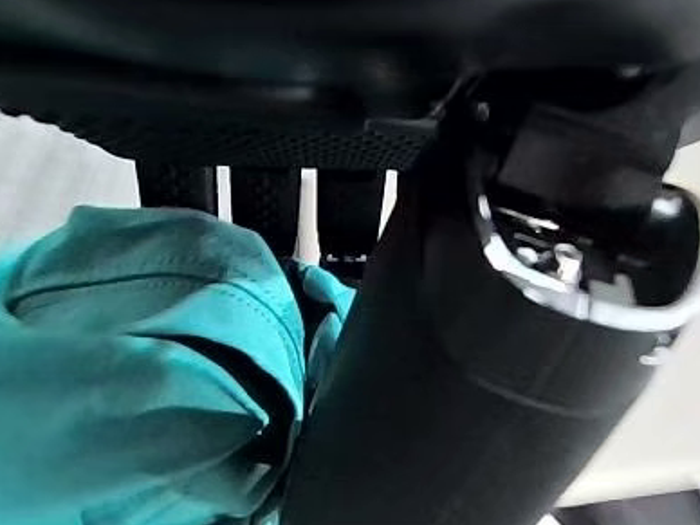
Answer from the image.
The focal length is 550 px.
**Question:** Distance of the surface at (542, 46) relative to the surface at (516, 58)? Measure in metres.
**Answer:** 0.003 metres

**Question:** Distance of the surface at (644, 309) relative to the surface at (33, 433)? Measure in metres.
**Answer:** 0.102 metres

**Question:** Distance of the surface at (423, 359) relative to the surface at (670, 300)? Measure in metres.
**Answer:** 0.030 metres

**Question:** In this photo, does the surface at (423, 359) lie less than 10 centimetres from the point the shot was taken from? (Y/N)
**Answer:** Y

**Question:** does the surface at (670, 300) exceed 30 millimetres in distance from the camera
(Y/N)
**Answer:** Y

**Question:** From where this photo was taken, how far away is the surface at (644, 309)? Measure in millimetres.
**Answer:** 65 millimetres

